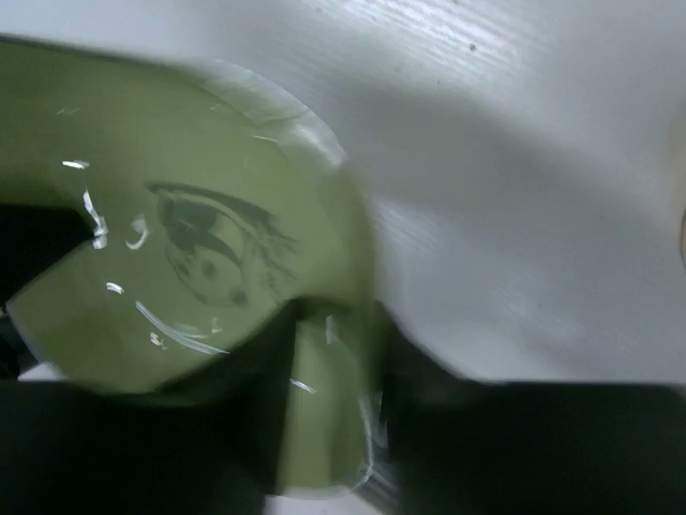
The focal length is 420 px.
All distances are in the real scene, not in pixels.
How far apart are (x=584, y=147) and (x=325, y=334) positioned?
0.161 meters

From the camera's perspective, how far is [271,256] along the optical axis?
0.144 metres

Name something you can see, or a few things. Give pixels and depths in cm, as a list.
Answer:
- plate (160, 214): 14.8 cm

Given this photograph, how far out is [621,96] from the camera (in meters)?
0.193

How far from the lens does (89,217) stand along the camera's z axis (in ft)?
0.495

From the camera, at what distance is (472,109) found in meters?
0.219

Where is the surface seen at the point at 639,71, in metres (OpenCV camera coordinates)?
(0.129, -0.082, 0.187)

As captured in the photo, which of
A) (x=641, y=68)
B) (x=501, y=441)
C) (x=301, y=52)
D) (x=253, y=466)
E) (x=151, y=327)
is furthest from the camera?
(x=301, y=52)

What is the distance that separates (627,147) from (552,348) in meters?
0.120

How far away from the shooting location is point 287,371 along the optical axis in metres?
0.107

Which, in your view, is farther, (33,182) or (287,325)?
(33,182)

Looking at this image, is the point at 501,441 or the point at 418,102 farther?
the point at 418,102

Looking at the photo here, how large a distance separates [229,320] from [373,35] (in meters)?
0.167

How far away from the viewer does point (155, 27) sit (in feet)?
0.894

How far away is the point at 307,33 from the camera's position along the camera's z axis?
0.776 ft

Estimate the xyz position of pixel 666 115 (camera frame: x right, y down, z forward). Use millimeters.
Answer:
(142, -63, 189)

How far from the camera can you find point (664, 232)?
0.206 m

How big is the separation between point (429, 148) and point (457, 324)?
11.2 cm
